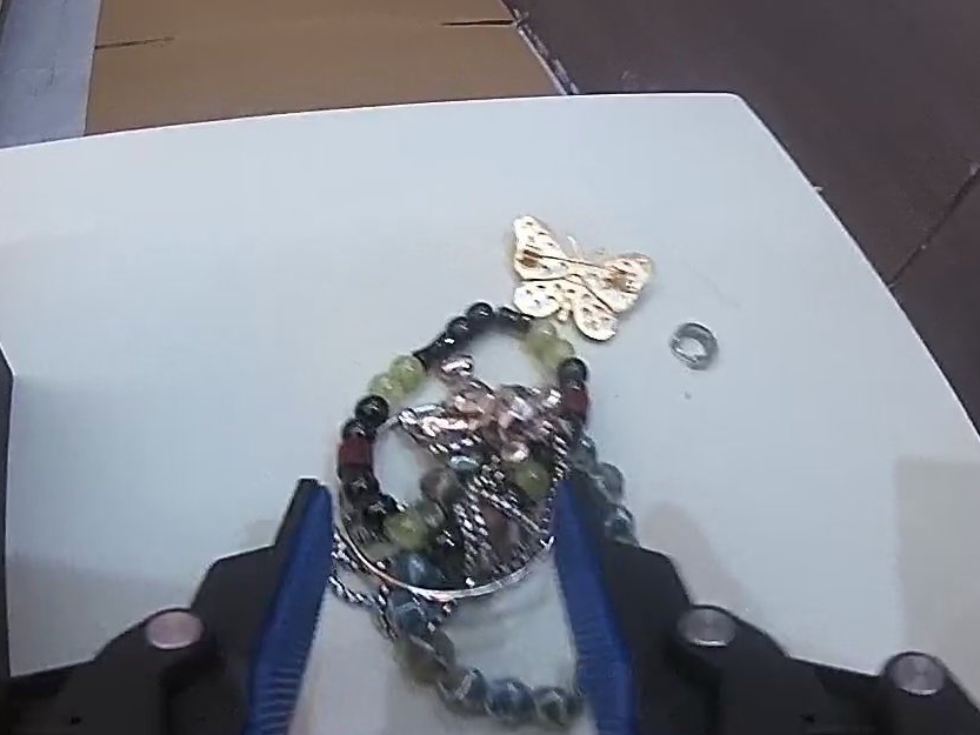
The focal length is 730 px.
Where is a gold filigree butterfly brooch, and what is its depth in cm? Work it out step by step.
Location: (581, 279)
Endpoints: (511, 261), (634, 303)
Size in the image = √((634 - 511)² + (303 - 261)²) = 130 px
Physical size ≈ 3.7 cm
Depth = focal length · physical size / size in the image = 730 · 3.7 / 130 = 20.8 cm
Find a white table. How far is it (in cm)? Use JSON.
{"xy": [211, 302], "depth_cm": 17.8}
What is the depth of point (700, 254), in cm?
22.1
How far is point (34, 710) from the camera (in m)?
0.07
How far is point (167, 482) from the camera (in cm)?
14.8
